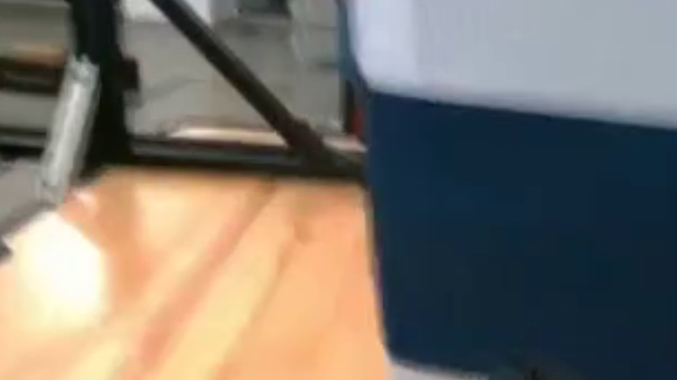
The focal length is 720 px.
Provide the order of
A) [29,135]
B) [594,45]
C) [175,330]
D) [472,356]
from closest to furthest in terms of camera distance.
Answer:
[594,45], [472,356], [175,330], [29,135]

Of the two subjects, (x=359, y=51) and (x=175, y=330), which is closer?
(x=359, y=51)

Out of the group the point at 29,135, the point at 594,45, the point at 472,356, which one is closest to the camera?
the point at 594,45

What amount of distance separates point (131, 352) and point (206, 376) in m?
0.057

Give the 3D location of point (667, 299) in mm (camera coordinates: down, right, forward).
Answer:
(21, 65, 131)

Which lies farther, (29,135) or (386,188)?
(29,135)

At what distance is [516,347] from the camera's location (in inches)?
5.73

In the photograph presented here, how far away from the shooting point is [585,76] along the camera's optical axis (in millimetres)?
122

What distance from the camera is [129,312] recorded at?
0.501 metres

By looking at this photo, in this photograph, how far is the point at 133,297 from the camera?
0.522 m

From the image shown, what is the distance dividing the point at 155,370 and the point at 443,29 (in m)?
0.360

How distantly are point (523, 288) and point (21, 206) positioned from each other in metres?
0.617

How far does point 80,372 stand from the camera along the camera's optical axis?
1.429 feet

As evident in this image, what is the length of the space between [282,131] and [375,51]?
2.128 feet

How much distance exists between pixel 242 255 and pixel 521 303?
18.25 inches

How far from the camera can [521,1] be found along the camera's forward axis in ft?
0.398

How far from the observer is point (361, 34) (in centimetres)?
13.5

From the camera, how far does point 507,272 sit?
141mm

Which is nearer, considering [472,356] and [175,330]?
[472,356]

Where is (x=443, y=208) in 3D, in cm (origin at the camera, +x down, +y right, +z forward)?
(0.4, 2.1, 14.1)

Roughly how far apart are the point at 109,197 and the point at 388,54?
61.9 cm

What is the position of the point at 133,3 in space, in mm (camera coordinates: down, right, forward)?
(-179, -193, 761)

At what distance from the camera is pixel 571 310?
5.47 inches
